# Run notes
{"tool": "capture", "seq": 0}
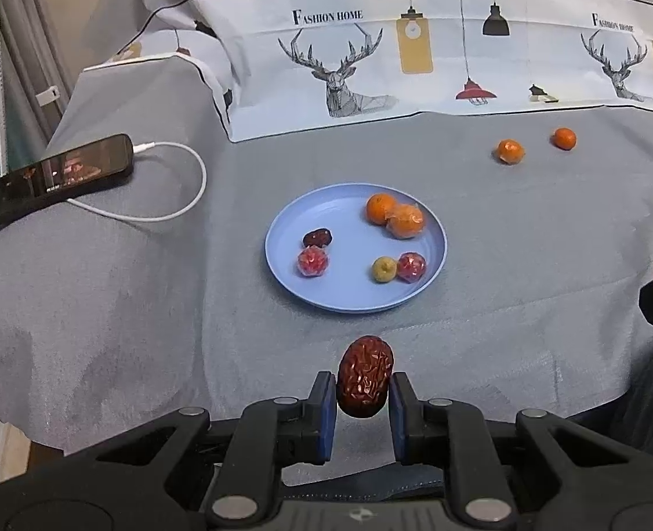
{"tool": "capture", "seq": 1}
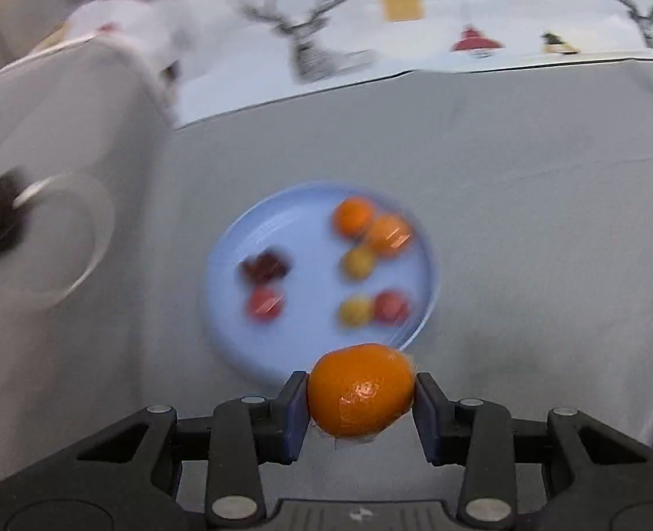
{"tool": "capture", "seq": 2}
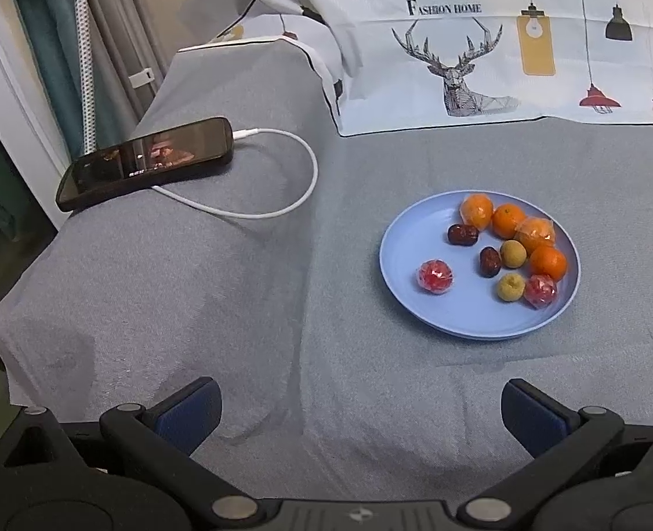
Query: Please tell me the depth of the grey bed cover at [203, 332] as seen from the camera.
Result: Around 0.280 meters.
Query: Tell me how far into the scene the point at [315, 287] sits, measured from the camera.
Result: 0.443 meters or so.
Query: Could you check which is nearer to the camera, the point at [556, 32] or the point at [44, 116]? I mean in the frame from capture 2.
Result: The point at [556, 32] is closer to the camera.
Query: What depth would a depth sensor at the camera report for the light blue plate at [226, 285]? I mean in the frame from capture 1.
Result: 0.381 meters from the camera.
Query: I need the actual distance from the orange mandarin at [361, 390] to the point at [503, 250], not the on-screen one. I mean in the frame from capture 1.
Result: About 0.303 meters, straight-line.
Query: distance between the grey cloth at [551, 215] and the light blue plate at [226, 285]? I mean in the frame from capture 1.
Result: They're about 0.325 meters apart.
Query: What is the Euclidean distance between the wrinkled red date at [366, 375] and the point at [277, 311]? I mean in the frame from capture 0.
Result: Estimated: 0.310 meters.
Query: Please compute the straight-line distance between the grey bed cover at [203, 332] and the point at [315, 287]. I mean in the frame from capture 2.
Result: That's roughly 0.179 meters.
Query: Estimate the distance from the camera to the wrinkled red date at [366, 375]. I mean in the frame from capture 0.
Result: I'd estimate 0.148 meters.
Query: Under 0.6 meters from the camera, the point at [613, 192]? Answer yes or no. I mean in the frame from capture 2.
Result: yes
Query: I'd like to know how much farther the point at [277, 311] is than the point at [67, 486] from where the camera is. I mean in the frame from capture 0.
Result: 0.393 meters, approximately.
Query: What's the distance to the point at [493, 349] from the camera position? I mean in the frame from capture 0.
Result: 0.396 meters from the camera.
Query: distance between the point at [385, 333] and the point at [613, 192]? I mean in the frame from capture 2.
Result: They're about 0.355 meters apart.
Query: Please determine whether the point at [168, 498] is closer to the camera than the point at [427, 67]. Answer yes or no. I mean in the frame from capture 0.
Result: yes
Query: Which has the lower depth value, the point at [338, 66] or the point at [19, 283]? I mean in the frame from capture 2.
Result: Should be the point at [19, 283].
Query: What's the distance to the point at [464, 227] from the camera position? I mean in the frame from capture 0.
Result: That's 0.514 meters.
